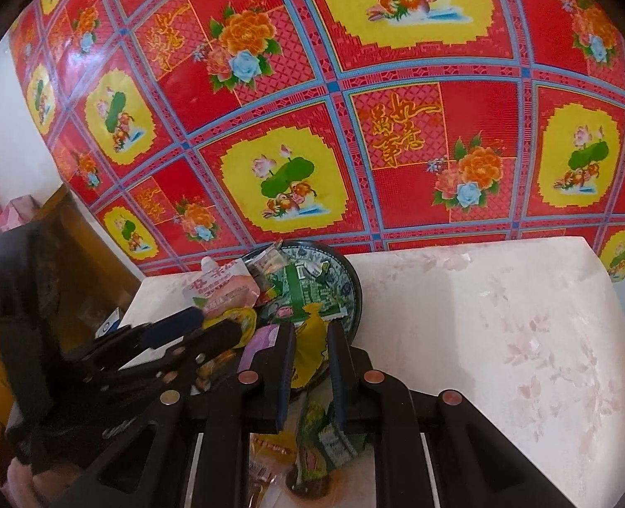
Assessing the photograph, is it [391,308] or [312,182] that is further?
[312,182]

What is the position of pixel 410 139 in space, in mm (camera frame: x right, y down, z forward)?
(74, -87, 169)

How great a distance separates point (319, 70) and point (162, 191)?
0.729 ft

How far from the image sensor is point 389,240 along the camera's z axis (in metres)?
0.247

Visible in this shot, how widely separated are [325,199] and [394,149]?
3.09 inches

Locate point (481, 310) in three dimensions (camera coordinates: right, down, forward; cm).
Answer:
(12.7, 4.1, 15.8)

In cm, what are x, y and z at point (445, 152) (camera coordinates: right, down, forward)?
(10.3, -8.0, 16.9)

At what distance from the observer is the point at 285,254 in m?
0.267

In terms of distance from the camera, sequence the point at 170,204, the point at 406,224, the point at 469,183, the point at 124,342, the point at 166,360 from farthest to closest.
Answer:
the point at 170,204, the point at 406,224, the point at 469,183, the point at 124,342, the point at 166,360

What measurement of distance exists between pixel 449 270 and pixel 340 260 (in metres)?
0.096

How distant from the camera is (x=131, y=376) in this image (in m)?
0.094

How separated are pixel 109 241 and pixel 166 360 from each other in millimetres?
423

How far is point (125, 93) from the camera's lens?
0.537ft

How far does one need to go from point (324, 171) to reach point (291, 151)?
3.2 cm

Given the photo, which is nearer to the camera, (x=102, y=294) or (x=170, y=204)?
(x=170, y=204)

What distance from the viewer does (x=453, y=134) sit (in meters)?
0.156

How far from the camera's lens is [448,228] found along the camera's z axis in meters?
0.219

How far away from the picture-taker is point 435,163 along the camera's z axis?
178 mm

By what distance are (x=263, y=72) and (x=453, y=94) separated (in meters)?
0.137

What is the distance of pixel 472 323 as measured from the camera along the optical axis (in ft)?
0.507

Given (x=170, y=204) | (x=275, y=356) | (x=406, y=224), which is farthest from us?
(x=170, y=204)

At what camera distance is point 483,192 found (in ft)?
0.595

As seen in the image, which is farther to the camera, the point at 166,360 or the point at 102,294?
the point at 102,294
